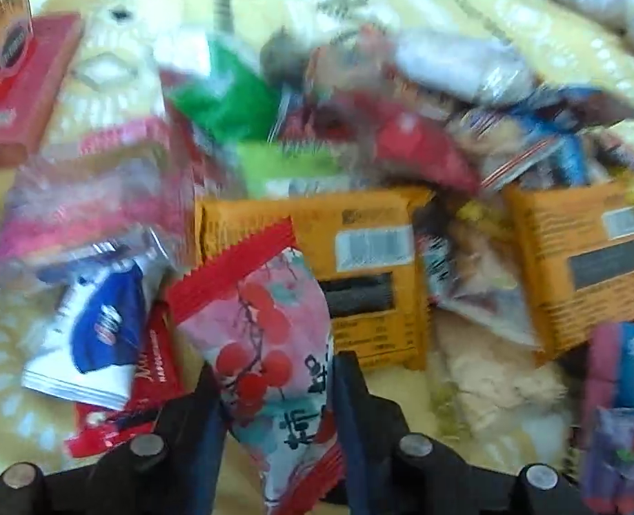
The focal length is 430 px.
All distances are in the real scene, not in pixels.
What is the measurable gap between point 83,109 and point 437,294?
0.726 feet

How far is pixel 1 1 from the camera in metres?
0.161

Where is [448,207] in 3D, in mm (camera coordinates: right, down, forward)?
(60, -23, 185)

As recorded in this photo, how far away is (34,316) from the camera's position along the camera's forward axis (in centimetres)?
14.3

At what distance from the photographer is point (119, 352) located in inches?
5.03

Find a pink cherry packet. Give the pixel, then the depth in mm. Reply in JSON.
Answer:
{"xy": [274, 349], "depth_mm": 91}

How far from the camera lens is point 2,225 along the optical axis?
123 millimetres

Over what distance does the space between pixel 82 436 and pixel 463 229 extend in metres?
0.171

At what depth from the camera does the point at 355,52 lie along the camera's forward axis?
0.228m

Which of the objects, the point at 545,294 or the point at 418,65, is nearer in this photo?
the point at 545,294

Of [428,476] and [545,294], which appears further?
[545,294]

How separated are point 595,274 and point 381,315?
0.351 ft

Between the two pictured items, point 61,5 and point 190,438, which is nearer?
point 190,438

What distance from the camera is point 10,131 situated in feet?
0.595

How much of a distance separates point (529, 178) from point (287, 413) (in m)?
0.160

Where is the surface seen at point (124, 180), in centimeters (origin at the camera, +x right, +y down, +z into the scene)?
(-6.5, -2.7, 13.3)

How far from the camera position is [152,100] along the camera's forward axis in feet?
0.768

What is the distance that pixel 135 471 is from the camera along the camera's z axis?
67 millimetres
